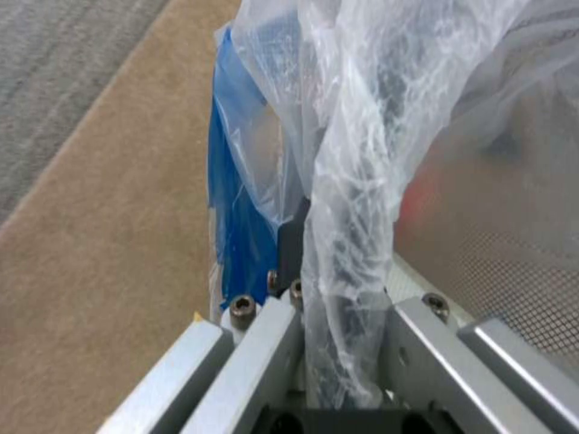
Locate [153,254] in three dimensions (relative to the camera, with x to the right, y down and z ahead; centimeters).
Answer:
(-19.9, 3.9, 43.1)

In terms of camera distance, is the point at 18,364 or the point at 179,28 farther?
the point at 179,28

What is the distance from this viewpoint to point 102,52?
0.507 metres

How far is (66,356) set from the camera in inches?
14.66

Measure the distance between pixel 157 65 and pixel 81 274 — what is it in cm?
29.4

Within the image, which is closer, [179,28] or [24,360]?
[24,360]

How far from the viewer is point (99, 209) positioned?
0.430 m

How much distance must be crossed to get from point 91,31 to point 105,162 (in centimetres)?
20.3

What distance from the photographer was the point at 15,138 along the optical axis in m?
0.436

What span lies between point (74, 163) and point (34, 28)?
0.697 feet

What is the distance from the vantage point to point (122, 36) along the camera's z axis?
0.524 meters

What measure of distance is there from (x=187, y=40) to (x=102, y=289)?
1.197 ft

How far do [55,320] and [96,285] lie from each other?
56mm

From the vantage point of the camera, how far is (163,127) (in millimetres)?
491

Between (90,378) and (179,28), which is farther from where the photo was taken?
(179,28)

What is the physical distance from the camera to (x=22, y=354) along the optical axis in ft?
1.191

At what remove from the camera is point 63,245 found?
40.6cm

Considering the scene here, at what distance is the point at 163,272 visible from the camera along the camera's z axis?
427 mm

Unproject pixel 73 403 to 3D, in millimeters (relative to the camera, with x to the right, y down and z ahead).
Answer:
(-268, 173, 362)

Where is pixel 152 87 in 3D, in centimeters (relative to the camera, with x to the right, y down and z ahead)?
(-23.6, -17.1, 50.7)

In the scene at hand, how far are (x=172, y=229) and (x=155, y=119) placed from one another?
15.3cm
